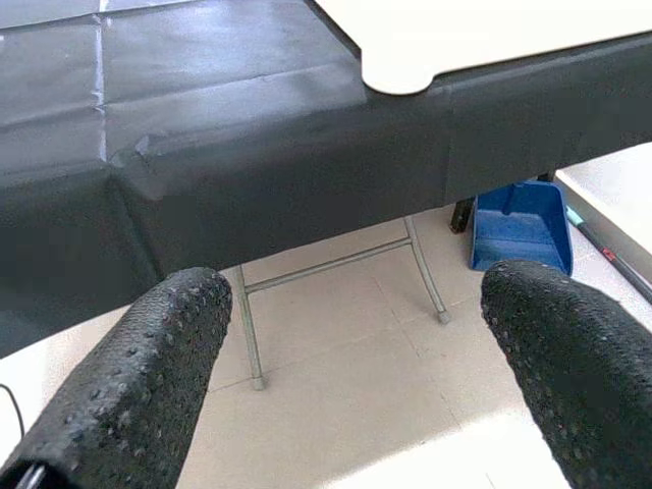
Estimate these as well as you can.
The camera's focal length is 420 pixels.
Measured from the camera, the farther of the point at x=174, y=409 and the point at x=235, y=208 is the point at x=235, y=208.
Measured from the camera, the point at x=488, y=240 is 108.9 cm away.
The nearer to the camera, of the point at x=140, y=229 and the point at x=501, y=343, is the point at x=501, y=343.
The camera is separated from the point at x=559, y=203 by 105.0 cm.
The range from the camera to the point at x=103, y=221 is 26.2 cm.
